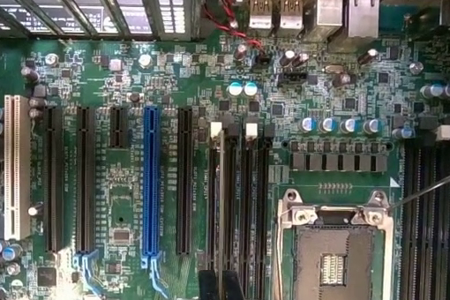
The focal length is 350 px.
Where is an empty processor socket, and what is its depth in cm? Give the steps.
Pixel: (334, 258)
Edges: (296, 267), (370, 270)
Size in pixels = sqrt((370 - 296)**2 + (270 - 267)**2) = 74 px
Actual size ~ 4.8 cm
Depth = focal length * actual size / size in pixels = 350 * 4.8 / 74 = 22.7 cm
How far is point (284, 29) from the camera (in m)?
0.20
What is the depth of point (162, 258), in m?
0.22
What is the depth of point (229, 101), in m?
0.22
